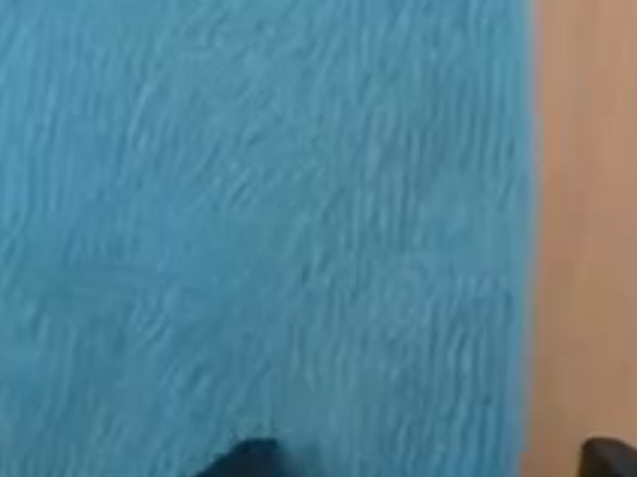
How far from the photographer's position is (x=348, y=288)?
0.395ft

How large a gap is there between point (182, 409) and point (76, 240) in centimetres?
2.3

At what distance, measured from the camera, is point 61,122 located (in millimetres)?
120

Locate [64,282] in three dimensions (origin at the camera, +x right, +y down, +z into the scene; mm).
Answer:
(-29, 5, 114)

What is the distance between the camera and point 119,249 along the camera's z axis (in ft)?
0.384

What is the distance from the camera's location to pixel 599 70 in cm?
13.0

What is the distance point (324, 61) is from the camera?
0.126 m

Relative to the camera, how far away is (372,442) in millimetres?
117

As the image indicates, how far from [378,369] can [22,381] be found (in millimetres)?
42

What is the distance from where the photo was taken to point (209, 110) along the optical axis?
0.405 feet

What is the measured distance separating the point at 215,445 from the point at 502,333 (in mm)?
38

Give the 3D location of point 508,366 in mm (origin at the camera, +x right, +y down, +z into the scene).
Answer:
(24, 16, 121)

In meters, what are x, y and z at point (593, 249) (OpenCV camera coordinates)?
(0.035, 0.002, 0.125)

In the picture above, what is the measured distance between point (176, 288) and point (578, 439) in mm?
53

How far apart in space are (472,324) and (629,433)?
2.4cm

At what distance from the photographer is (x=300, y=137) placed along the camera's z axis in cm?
12.4

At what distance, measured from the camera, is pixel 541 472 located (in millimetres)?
119
